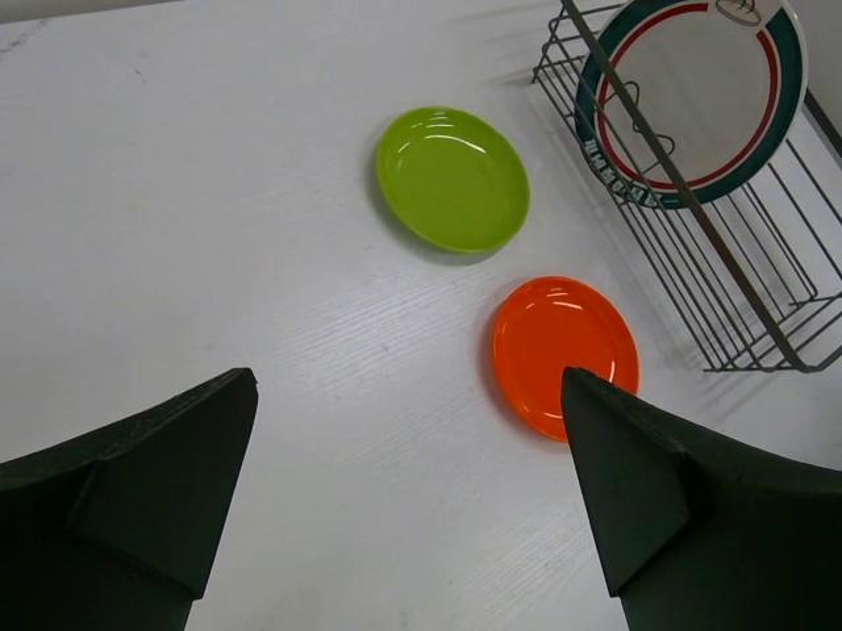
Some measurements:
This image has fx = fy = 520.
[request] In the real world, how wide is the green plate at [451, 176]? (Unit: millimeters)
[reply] About 149 mm.
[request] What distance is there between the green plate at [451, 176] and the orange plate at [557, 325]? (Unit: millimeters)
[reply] About 169 mm.
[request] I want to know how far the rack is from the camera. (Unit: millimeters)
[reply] About 619 mm.
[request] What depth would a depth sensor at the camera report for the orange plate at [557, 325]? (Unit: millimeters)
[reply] About 470 mm.
